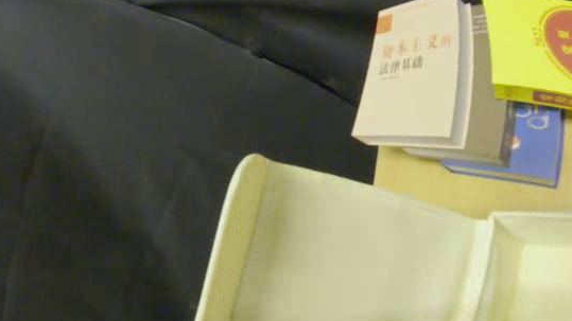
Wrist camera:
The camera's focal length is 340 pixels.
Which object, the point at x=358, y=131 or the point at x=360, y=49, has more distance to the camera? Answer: the point at x=360, y=49
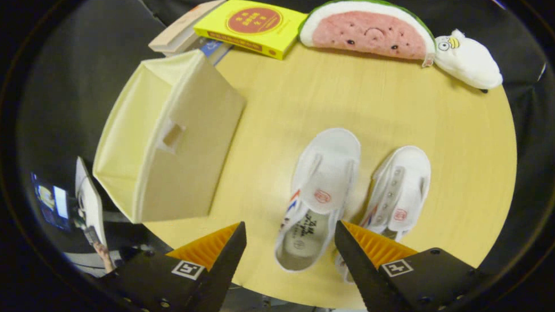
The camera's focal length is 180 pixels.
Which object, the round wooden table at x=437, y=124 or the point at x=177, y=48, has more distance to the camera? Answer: the point at x=177, y=48
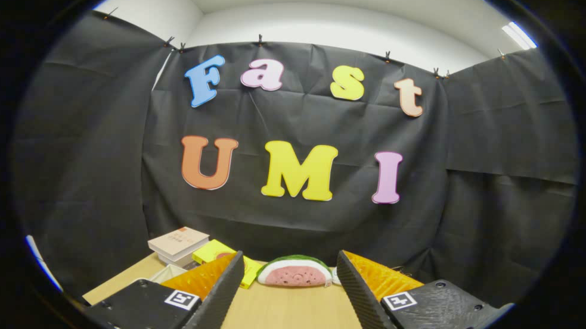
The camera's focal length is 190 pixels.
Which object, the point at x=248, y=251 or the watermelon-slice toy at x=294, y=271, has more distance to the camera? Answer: the point at x=248, y=251
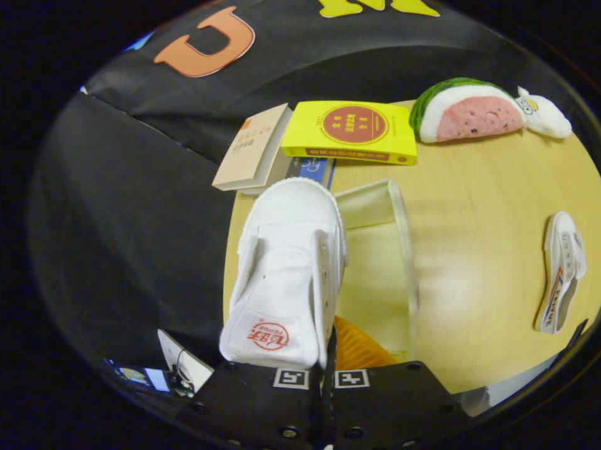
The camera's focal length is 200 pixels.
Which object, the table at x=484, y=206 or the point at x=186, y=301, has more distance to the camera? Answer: the point at x=186, y=301
